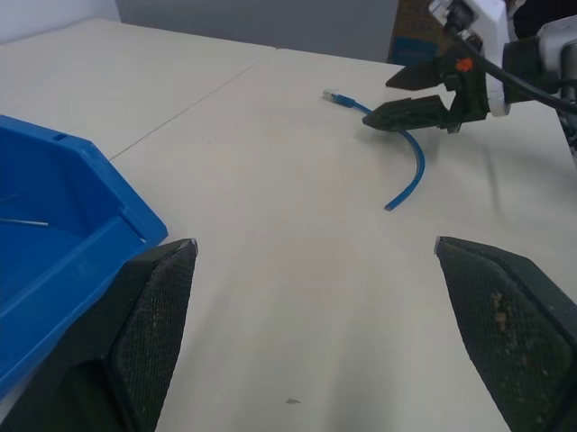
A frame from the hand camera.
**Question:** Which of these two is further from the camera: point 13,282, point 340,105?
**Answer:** Point 340,105

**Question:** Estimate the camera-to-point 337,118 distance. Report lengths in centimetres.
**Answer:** 40.2 cm

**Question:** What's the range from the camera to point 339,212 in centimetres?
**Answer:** 27.5 cm

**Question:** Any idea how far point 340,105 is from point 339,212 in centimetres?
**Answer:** 20.4 cm

